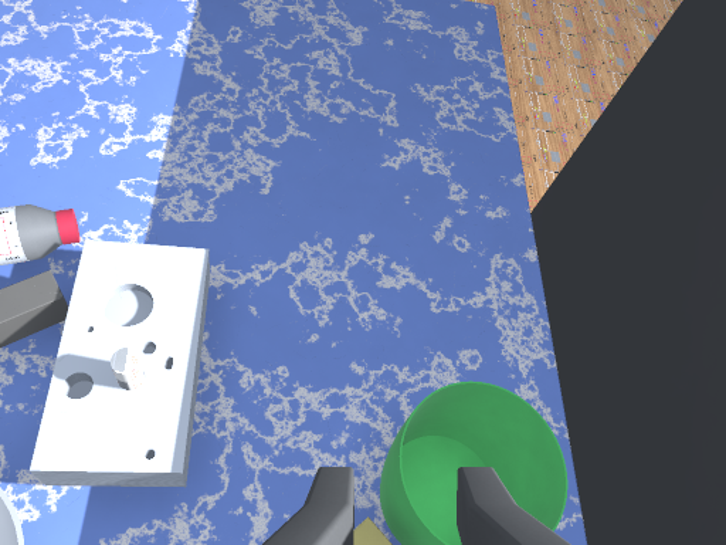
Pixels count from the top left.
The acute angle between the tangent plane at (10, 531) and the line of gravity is 59°.
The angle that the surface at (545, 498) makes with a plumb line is 2°.
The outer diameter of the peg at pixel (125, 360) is 20 mm.
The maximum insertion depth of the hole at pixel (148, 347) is 10 mm.
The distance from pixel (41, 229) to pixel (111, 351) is 132 mm.
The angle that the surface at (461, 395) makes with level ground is 88°.
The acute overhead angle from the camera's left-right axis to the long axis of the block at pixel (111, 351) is 88°.
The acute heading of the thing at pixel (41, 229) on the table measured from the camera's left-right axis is 19°.
